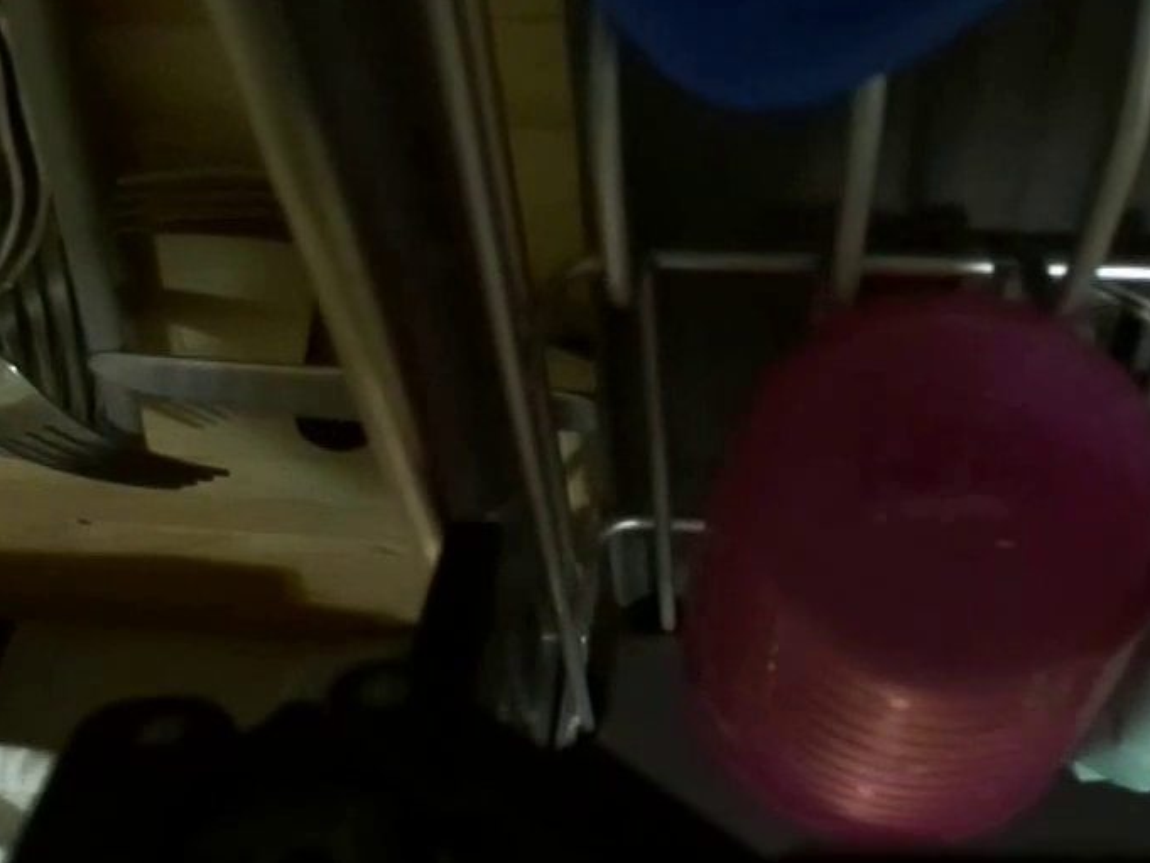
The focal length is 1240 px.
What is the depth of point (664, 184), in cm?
20.6
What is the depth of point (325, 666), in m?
0.50
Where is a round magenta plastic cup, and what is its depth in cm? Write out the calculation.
Position in the image: (946, 522)
Endpoints: (733, 443), (1108, 690)
Span in the image = sqrt((1108 - 733)^2 + (690 - 443)^2) = 449 px
True span: about 5.8 cm
Distance = focal length * true span / span in the image = 1240 * 5.8 / 449 = 16.0 cm
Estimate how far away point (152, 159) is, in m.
0.27
